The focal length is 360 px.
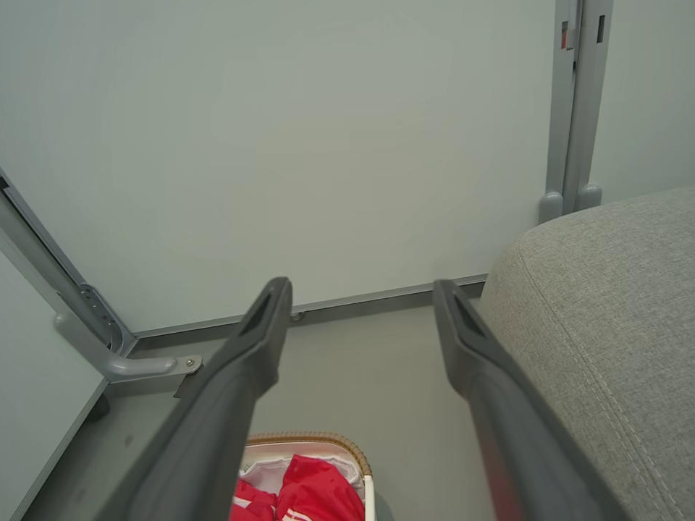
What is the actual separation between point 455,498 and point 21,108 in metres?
0.89

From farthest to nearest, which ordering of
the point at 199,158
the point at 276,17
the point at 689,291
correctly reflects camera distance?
the point at 199,158 > the point at 276,17 > the point at 689,291

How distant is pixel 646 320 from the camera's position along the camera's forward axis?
0.24m

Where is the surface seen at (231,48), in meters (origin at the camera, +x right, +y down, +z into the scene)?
(-0.168, -0.307, 0.507)

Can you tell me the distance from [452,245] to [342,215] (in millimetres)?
222

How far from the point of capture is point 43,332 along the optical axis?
0.61m

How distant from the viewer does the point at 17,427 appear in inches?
21.39

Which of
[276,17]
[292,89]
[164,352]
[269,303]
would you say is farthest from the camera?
[164,352]

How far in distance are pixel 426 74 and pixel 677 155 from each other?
1.497ft

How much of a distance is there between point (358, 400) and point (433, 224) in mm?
350

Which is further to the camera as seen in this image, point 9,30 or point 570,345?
point 9,30

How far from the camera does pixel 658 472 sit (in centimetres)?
18.3

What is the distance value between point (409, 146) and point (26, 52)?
0.60 metres

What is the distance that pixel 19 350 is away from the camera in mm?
572

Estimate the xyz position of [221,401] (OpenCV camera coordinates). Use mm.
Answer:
(-25, 28, 70)

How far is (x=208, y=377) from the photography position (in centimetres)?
7.4

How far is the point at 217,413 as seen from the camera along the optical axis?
6.7 cm

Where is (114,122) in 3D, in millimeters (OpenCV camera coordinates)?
(-380, -225, 568)

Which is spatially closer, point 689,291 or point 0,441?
point 689,291

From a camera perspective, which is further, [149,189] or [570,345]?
[149,189]

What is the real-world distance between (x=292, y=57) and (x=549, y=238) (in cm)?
42.7

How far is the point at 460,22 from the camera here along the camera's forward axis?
485mm

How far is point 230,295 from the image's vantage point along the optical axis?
2.523 feet
